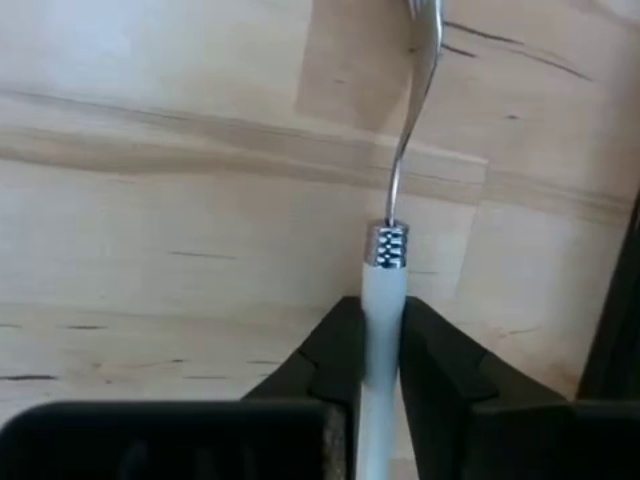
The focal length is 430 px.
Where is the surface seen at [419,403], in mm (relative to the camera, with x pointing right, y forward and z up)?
(19, 81, -31)

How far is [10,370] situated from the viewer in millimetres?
89

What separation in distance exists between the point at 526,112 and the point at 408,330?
5.8 centimetres

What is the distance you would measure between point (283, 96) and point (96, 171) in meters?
0.04

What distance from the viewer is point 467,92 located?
0.10m

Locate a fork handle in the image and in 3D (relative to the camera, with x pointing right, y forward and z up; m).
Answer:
(382, 320), at (0.013, 0.090, -0.017)

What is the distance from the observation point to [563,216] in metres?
0.11

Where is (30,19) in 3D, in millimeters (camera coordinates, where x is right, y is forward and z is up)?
(-52, 78, 40)

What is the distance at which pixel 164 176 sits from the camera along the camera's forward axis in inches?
3.36

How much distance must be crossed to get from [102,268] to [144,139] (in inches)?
1.10

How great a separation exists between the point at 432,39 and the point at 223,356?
0.08 m

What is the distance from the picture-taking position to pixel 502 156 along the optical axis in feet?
0.33

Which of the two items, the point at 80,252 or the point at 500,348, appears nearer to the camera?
the point at 80,252

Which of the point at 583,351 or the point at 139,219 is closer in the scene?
the point at 139,219

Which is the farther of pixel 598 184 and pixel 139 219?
pixel 598 184

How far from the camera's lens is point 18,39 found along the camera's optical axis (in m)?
0.08

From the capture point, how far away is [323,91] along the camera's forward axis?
88 millimetres

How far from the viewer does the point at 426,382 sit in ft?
0.25
